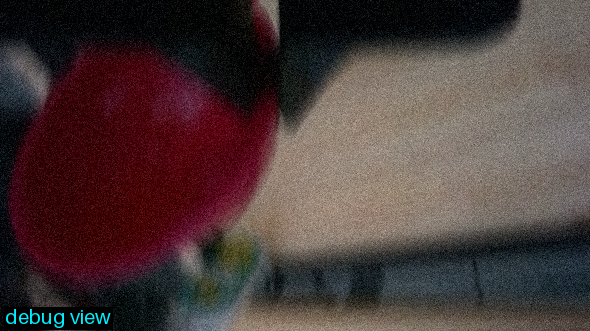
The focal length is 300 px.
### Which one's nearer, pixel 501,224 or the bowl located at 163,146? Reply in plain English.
The bowl located at 163,146 is closer to the camera.

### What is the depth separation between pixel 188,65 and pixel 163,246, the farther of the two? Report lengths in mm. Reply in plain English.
Roughly 21 mm.

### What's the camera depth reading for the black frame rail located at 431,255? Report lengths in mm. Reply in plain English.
Its depth is about 364 mm.

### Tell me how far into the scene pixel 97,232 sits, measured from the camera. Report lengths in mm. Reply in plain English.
I'd say 117 mm.

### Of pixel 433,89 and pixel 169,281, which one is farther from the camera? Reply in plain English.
Probably pixel 169,281.

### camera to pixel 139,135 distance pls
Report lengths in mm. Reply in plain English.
Roughly 148 mm from the viewpoint.

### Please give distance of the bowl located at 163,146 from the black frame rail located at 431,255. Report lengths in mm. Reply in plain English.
Straight line: 343 mm.

